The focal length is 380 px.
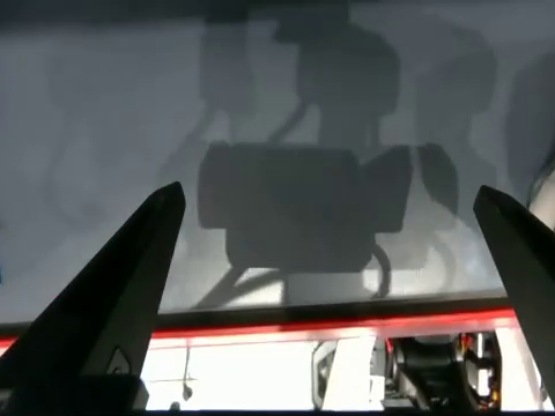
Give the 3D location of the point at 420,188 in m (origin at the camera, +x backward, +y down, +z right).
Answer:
(-0.168, -0.009, 0.065)

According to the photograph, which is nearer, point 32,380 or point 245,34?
point 32,380

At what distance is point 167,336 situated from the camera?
7.10 inches

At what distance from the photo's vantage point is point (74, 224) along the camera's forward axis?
0.179 metres

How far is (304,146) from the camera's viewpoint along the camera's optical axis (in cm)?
17.0

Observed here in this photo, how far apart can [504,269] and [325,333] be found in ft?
0.310

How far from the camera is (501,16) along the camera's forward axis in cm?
16.1

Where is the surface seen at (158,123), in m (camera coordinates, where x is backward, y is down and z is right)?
(-0.174, -0.038, -0.053)

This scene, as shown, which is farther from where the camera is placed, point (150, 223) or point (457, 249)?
point (457, 249)

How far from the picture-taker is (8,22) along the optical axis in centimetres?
17.6

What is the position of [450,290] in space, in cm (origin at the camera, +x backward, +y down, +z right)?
(-17.2, 3.9, 8.1)

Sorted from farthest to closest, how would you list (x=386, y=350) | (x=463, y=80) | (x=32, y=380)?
1. (x=386, y=350)
2. (x=463, y=80)
3. (x=32, y=380)

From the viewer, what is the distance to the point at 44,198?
7.07 inches

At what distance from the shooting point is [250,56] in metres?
0.169

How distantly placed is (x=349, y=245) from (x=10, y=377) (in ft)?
0.430

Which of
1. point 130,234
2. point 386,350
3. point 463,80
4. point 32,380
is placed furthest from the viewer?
point 386,350

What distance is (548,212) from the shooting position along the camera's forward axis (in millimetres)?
149

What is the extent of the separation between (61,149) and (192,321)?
99mm

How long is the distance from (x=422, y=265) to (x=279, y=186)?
0.075 metres

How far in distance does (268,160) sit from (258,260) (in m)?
0.046

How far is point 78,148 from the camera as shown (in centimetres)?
17.7

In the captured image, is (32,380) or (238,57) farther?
(238,57)

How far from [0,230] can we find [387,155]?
0.592 feet
